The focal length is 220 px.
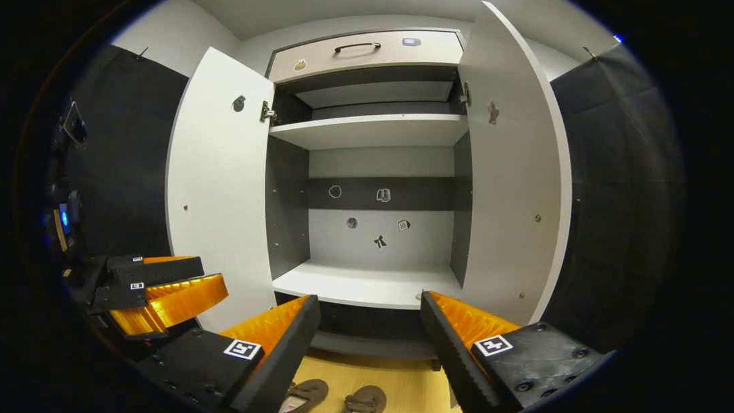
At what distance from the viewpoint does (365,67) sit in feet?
1.430

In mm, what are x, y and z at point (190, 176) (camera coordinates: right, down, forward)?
(-297, -55, 272)

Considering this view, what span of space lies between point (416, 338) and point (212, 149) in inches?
28.58

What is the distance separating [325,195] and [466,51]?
65.4 cm

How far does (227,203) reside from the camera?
36.5cm

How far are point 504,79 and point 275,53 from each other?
24.84 inches

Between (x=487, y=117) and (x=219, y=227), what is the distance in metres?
0.528

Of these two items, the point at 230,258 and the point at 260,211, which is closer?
the point at 230,258

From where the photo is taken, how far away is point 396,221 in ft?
2.310

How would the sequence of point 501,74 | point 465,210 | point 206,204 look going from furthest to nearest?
point 465,210, point 206,204, point 501,74

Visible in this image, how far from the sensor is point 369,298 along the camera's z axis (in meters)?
0.463

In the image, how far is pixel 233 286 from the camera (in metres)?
0.360

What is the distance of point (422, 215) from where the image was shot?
2.253ft

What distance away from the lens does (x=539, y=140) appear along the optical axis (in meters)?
0.162

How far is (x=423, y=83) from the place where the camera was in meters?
0.522

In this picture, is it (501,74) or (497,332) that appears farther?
(501,74)

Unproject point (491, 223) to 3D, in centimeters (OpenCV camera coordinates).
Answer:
(19.8, 3.2, 30.2)

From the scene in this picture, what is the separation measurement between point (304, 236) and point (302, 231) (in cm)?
2.4

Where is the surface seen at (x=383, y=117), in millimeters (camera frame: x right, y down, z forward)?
(38, -222, 438)

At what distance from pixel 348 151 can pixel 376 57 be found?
0.381 metres

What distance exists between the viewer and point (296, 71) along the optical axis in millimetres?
451

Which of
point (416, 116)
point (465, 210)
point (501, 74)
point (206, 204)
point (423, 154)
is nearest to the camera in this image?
point (501, 74)

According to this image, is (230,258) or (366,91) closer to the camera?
(230,258)
